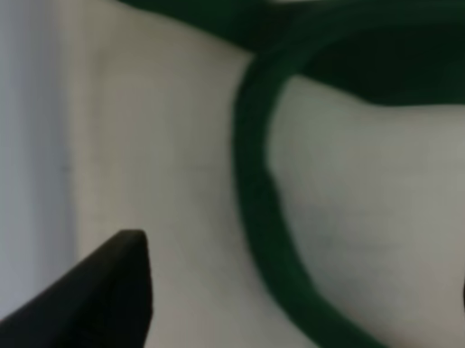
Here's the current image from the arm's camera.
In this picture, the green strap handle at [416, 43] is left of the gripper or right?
right
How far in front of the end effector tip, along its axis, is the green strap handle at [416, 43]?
11.5 centimetres
